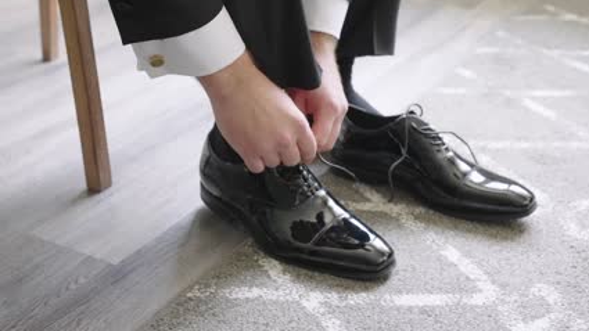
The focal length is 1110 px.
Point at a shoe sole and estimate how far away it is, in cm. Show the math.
Location: (440, 197)
Opposite edges: (333, 162), (528, 215)
Apparent size = √((528 − 333)² + (215 − 162)²) = 202 px
True size ≈ 25.9 cm
Distance from the camera = focal length × true size / apparent size = 1110 × 25.9 / 202 = 142.3 cm
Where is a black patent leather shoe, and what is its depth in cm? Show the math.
Location: (426, 166)
Opposite edges: (343, 129), (531, 212)
Apparent size = √((531 − 343)² + (212 − 129)²) = 206 px
True size ≈ 26.7 cm
Distance from the camera = focal length × true size / apparent size = 1110 × 26.7 / 206 = 143.9 cm
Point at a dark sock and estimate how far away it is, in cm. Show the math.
Location: (349, 87)
Opposite edges: (338, 58), (367, 111)
Apparent size = √((367 − 338)² + (111 − 58)²) = 60 px
True size ≈ 8.4 cm
Distance from the camera = focal length × true size / apparent size = 1110 × 8.4 / 60 = 155.4 cm
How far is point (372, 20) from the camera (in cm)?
149.5
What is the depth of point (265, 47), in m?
1.211
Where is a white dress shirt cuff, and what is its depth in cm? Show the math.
Location: (191, 50)
Opposite edges: (137, 64), (240, 38)
Apparent size = √((240 − 137)² + (64 − 38)²) = 106 px
True size ≈ 11.1 cm
Distance from the camera = focal length × true size / apparent size = 1110 × 11.1 / 106 = 116.2 cm
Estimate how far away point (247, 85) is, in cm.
118.9
